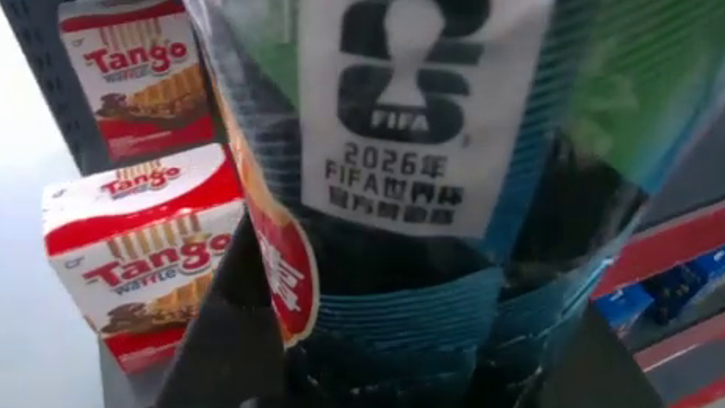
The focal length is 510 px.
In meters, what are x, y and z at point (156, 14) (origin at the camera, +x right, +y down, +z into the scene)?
(-0.155, -0.143, 0.377)

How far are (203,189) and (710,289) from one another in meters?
0.82

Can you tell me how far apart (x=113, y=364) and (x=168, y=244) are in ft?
0.42

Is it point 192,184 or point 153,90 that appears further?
point 153,90

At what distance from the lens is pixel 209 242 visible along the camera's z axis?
0.920 feet

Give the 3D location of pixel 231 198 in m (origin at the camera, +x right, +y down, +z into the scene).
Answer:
(-0.067, -0.003, 0.266)

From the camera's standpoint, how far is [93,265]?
0.25 m

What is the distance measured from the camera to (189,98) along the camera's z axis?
432mm

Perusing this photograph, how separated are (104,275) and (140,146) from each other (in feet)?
0.70

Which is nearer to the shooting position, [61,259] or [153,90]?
[61,259]

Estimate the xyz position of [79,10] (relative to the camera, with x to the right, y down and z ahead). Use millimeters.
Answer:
(-213, -146, 374)

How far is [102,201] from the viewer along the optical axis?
0.25 m

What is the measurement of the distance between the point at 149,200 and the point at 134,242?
22mm

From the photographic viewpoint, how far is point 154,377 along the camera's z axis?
34.2cm

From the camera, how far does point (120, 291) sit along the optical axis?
0.27 metres

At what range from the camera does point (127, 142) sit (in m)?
0.43

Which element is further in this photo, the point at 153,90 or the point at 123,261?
the point at 153,90

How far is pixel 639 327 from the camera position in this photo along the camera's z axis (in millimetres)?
825

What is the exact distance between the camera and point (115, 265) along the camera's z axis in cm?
25.8

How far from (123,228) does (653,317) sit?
840mm

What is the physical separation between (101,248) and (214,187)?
0.201ft
